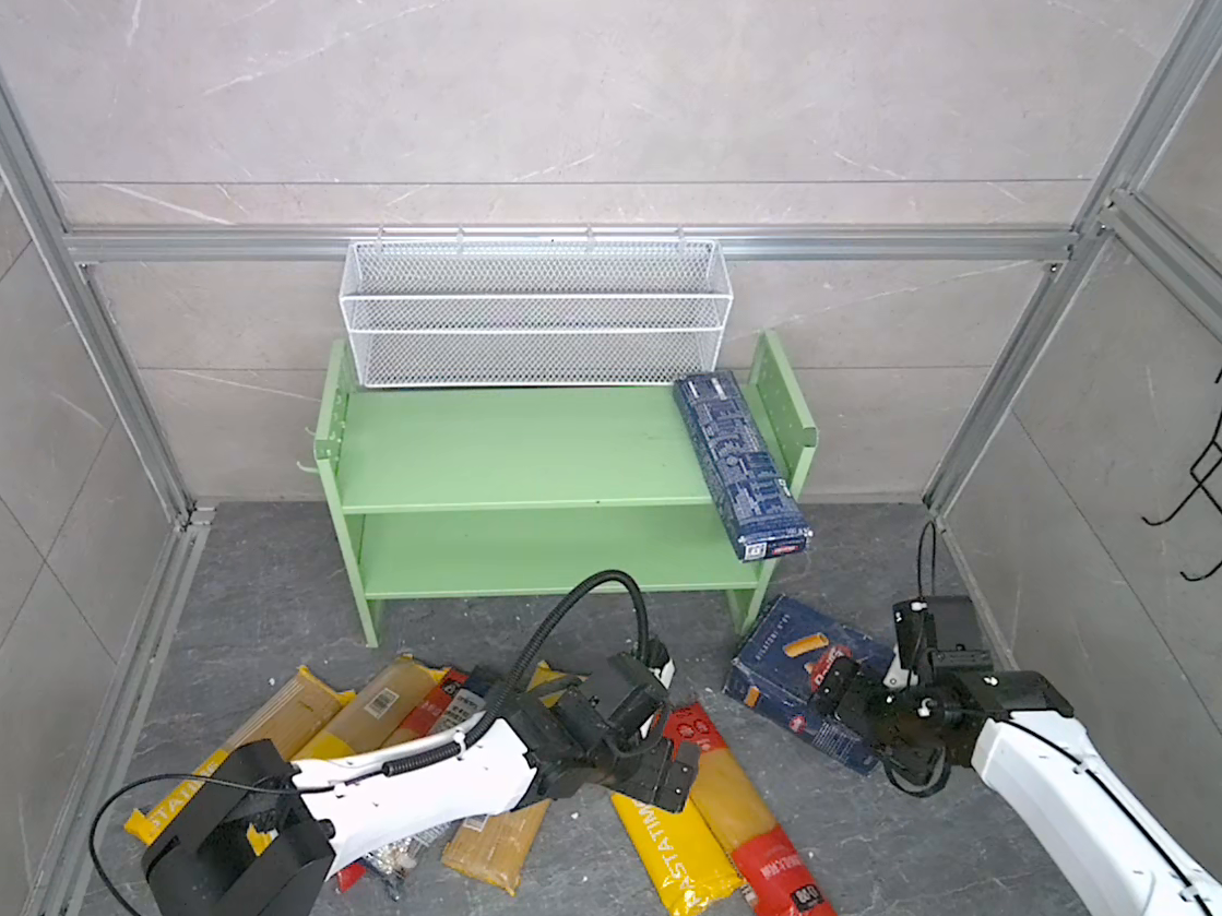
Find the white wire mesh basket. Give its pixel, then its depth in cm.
(525, 322), 101.9 cm
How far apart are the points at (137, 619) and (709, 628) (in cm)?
81.8
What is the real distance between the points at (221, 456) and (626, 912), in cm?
84.0
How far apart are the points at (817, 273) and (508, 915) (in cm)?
83.9
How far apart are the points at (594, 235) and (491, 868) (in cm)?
71.8
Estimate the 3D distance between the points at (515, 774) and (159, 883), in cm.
23.7
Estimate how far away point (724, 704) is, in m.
1.004
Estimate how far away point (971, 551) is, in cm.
121.0
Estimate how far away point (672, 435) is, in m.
0.928
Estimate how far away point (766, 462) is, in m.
0.832
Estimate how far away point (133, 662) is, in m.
1.105
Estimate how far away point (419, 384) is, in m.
0.958
